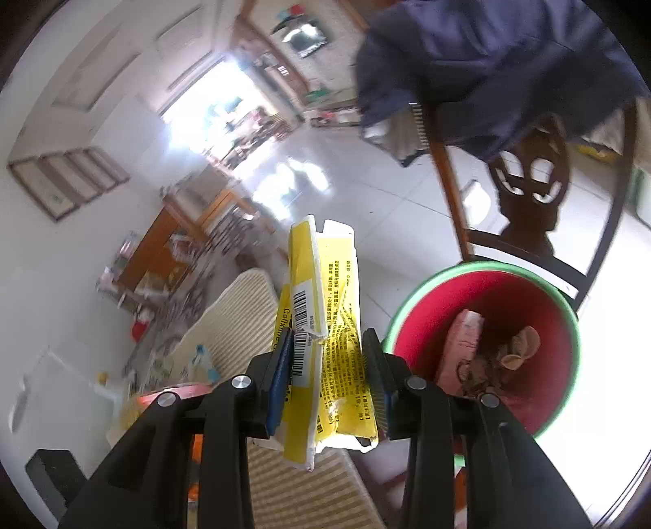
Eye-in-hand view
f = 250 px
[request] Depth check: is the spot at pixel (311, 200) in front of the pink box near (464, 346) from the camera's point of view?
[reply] No.
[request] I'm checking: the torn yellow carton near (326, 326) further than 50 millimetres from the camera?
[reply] Yes.
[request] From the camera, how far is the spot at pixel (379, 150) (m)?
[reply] 1.970 metres.
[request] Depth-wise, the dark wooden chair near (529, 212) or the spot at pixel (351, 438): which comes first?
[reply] The spot at pixel (351, 438).
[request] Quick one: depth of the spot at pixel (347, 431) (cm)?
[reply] 9.4 centimetres.
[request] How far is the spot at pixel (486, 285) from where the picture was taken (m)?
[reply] 0.298 metres.
